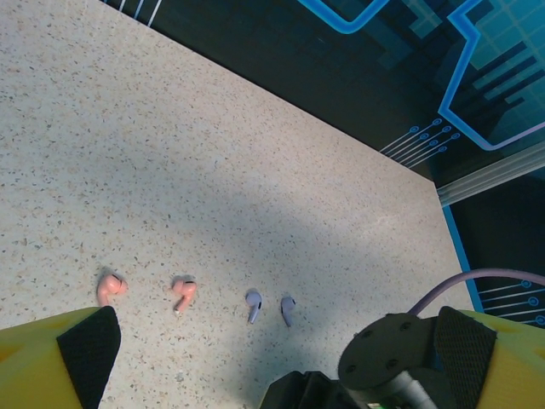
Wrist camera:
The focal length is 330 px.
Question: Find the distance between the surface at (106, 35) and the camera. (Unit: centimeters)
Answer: About 39.3cm from the camera.

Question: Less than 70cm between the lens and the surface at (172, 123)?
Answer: yes

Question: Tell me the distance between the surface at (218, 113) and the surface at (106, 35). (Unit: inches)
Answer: Estimated: 6.3in.

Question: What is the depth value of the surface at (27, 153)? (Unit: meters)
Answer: Looks like 0.287m.

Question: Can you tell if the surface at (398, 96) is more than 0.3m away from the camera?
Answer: yes

